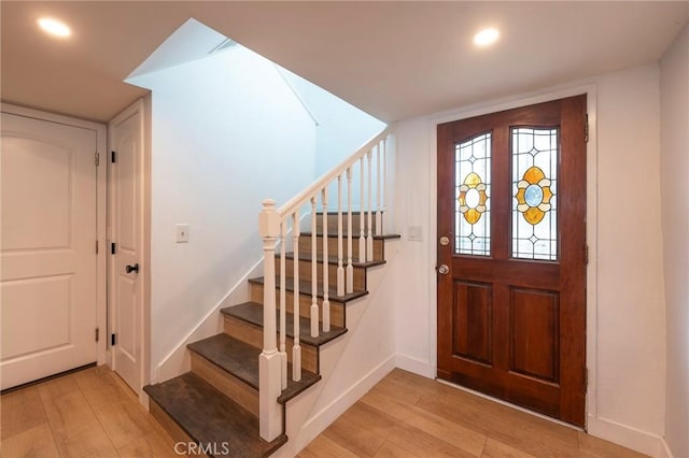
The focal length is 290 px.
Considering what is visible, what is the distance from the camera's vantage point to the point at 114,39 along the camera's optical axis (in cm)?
133

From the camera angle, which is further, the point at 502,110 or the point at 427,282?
the point at 427,282

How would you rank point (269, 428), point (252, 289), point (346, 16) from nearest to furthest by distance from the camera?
1. point (346, 16)
2. point (269, 428)
3. point (252, 289)

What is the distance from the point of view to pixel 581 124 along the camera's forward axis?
5.55 ft

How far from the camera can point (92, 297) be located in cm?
240

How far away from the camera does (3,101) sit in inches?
78.5

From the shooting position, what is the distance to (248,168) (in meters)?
2.47

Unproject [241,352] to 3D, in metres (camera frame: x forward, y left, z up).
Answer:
(2.00, 0.71, -0.85)

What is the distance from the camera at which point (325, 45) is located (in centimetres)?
138

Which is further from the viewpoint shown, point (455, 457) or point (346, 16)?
point (455, 457)

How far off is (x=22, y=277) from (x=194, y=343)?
134 cm

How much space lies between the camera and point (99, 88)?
1.81m

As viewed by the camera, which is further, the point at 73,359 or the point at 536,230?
the point at 73,359

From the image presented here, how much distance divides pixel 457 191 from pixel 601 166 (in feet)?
2.66

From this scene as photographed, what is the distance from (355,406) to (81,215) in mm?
2592

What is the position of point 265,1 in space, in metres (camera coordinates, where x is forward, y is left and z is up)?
(1.09, 0.30, 0.86)

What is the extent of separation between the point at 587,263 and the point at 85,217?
142 inches

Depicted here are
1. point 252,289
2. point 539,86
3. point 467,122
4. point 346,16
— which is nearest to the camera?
point 346,16

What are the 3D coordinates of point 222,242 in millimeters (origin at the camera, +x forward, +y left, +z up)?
(2289, 969, -107)

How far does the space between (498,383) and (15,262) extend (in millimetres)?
3518

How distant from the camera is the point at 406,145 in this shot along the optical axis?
240 centimetres

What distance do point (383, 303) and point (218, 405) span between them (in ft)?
4.29

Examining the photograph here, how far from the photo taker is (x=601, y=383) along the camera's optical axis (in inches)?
65.1
